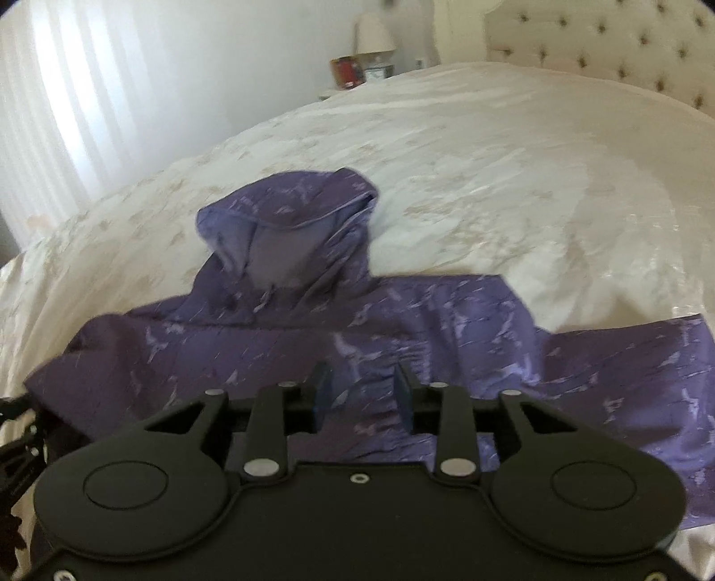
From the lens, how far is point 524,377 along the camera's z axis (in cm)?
19.6

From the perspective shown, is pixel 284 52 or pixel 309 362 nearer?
pixel 309 362

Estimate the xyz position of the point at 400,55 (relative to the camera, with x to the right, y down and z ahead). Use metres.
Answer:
(0.188, -1.201, 1.322)

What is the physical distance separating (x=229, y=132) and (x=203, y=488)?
5.020ft

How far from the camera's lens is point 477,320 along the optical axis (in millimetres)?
234

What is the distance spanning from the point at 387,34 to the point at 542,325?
1.60 meters

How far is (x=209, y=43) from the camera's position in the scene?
3.174 feet

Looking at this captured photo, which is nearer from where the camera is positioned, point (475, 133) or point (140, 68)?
point (475, 133)

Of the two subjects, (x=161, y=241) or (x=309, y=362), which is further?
(x=161, y=241)

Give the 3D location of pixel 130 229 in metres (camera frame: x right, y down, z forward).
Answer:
(-0.414, -0.122, 0.479)

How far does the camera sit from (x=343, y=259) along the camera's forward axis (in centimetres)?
32.5

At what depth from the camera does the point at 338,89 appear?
4.503 feet

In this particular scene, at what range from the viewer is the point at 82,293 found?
373mm

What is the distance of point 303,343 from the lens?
0.855 feet

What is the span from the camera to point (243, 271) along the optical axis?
13.07 inches

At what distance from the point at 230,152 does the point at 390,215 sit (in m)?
0.47

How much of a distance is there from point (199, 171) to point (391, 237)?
0.48 m

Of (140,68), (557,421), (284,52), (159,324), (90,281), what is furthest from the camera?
(284,52)

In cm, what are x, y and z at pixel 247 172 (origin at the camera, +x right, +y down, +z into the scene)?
(-21.0, -22.9, 55.2)

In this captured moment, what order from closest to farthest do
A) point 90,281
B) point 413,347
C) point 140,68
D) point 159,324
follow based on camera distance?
point 413,347, point 159,324, point 90,281, point 140,68

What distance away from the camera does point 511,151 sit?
479 millimetres

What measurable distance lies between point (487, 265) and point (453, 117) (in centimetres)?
48.2

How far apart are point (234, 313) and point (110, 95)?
129.6cm
